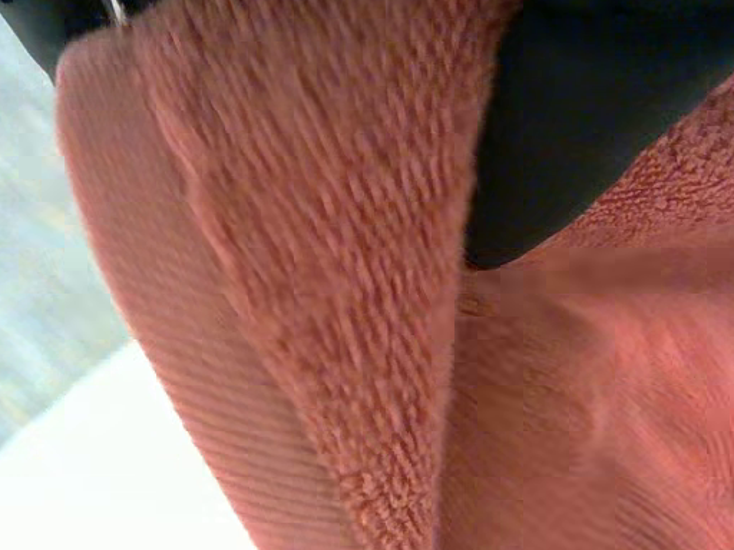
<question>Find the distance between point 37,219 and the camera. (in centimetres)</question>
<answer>52.5 centimetres</answer>
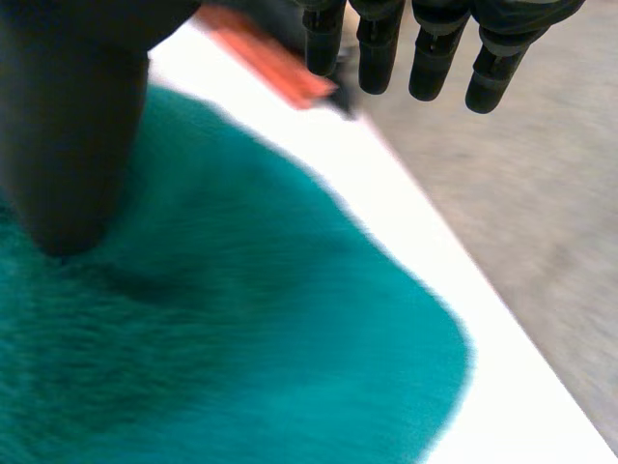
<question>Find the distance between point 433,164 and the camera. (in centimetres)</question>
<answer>73.2 centimetres</answer>
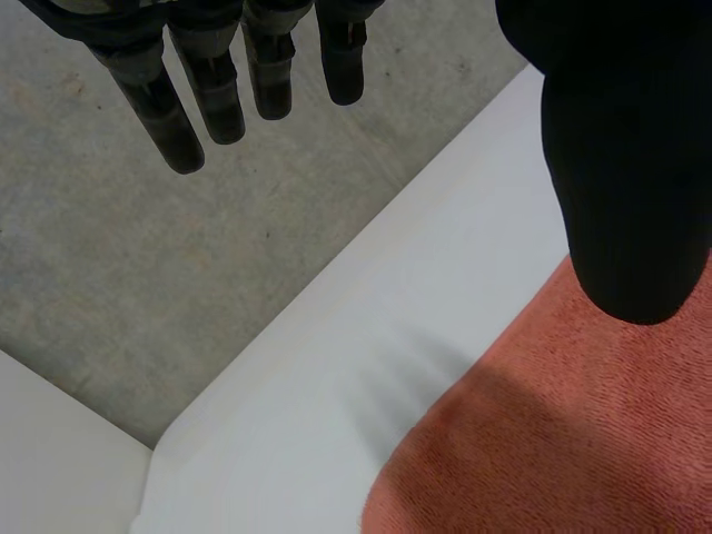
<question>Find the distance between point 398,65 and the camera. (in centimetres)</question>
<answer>68.3 centimetres</answer>
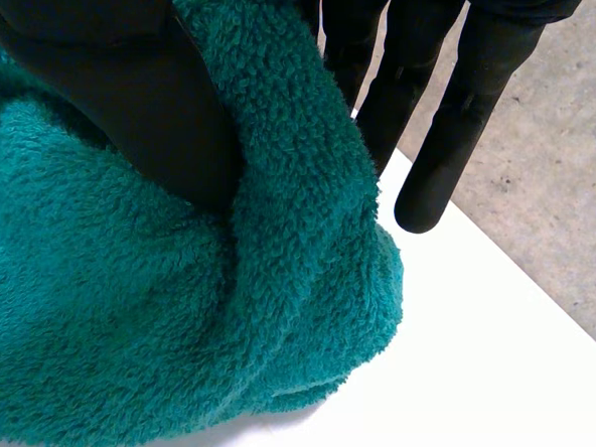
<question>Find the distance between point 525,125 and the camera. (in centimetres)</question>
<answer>56.0 centimetres</answer>
